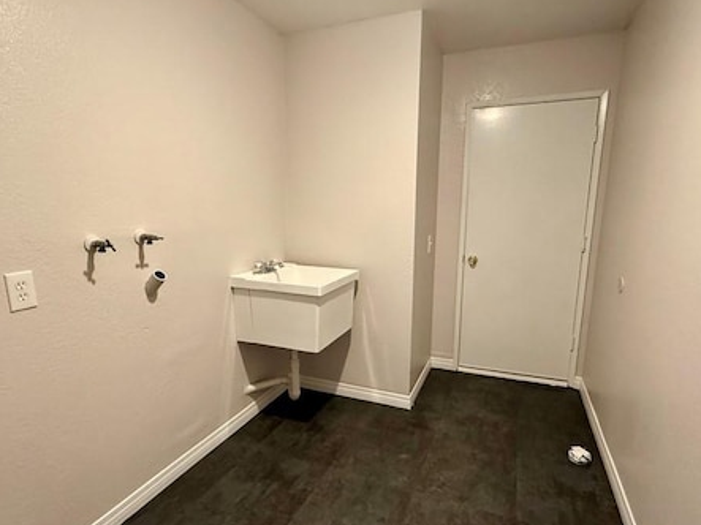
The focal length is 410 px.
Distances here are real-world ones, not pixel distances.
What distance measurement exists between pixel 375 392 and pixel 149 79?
7.14 ft

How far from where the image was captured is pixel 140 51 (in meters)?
1.68

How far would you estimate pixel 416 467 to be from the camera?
6.72 ft

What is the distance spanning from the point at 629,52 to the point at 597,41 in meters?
0.25

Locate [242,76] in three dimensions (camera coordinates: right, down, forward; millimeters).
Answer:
(-593, -1014, 2290)

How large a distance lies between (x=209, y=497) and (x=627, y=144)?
284 cm

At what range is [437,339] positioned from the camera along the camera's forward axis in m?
3.30

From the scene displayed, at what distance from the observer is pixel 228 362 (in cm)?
230

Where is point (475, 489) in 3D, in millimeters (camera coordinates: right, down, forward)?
(601, 1098, 1890)

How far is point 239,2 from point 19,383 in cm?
206

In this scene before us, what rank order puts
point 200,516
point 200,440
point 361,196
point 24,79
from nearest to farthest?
1. point 24,79
2. point 200,516
3. point 200,440
4. point 361,196

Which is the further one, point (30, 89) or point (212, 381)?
point (212, 381)

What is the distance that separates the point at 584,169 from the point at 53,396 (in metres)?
3.14

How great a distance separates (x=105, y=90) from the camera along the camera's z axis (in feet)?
5.09

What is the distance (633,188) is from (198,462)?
2.64m

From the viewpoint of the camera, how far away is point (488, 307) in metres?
3.10

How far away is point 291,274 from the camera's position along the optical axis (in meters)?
2.61

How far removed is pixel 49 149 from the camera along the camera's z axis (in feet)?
4.49

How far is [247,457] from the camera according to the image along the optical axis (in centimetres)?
212

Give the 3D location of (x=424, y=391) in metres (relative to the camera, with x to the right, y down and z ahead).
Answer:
(0.54, 0.95, 2.90)

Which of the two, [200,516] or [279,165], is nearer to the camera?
[200,516]

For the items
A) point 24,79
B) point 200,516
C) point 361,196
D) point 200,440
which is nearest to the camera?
point 24,79

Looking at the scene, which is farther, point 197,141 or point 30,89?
point 197,141
